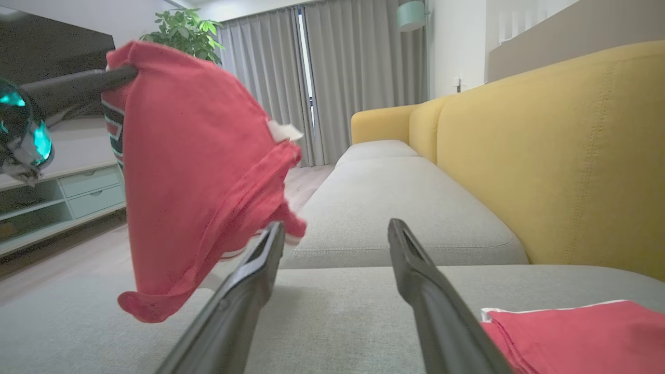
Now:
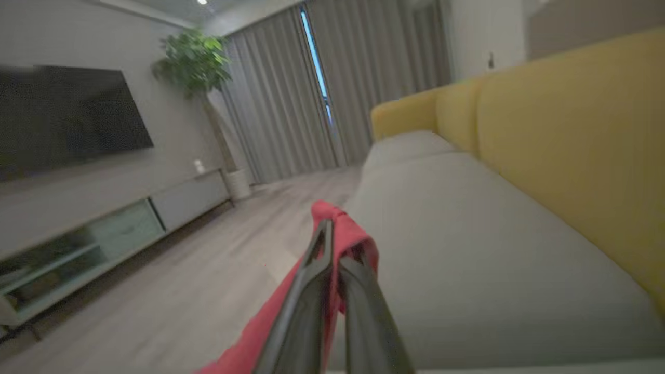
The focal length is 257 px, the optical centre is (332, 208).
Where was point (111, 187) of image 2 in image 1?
[83, 148]
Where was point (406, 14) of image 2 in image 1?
[394, 35]
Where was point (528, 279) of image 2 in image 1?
[438, 227]
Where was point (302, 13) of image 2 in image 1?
[299, 15]
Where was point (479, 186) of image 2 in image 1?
[426, 177]
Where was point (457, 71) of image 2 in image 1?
[432, 94]
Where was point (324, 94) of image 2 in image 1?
[310, 95]
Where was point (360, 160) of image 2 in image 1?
[336, 160]
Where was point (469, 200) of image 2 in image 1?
[415, 184]
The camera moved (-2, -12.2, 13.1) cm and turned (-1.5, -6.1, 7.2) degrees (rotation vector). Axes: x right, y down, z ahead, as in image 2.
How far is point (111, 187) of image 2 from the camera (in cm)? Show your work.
Same point in image 1: (83, 148)
Lens distortion: too large to triangulate
Depth by eye ~ 205.0 cm
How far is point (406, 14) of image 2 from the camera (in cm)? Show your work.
Same point in image 1: (394, 35)
Lens distortion: small
Without the rotation = (394, 35) rotated by (1.5, 6.1, -7.2) degrees = (401, 11)
Shift in x = 401 - 406 = -5 px, too small to triangulate
Depth by eye ~ 277.0 cm
